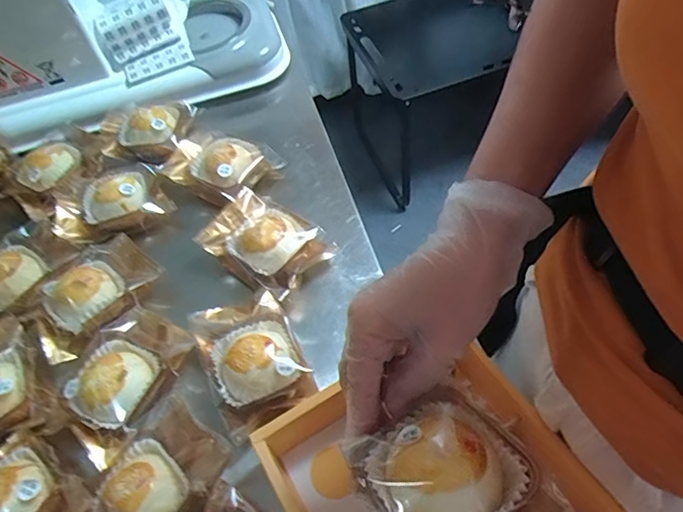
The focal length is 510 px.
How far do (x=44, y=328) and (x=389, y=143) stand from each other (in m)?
1.455

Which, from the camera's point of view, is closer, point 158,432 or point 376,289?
point 376,289

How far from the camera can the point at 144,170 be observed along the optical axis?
1.948 feet

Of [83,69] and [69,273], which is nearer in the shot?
[69,273]

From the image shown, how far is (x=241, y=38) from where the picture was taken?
0.695 m

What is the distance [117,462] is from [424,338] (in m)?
0.279

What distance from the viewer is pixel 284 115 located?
0.786m

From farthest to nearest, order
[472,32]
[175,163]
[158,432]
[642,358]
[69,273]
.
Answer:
[472,32] → [175,163] → [69,273] → [158,432] → [642,358]

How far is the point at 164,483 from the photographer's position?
366 mm

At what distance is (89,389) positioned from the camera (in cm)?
41.4

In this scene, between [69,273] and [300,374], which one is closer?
[300,374]

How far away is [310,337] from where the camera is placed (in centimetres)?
46.7

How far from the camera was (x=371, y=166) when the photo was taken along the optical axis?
1789 millimetres

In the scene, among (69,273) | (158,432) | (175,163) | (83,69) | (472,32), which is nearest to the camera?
(158,432)

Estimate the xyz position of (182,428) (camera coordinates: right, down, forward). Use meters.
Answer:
(-0.122, 0.132, 0.395)

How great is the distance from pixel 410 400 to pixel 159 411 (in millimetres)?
227

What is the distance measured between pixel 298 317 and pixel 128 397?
156 millimetres

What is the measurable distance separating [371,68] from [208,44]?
0.867 m

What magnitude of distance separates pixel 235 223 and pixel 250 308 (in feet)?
0.322

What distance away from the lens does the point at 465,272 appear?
0.854ft

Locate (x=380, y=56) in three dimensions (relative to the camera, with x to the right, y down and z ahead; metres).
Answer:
(0.112, -0.577, 1.487)

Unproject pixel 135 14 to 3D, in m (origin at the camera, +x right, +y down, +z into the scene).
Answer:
(-0.264, -0.309, 0.661)

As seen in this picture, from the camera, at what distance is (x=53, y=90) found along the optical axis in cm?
68.1
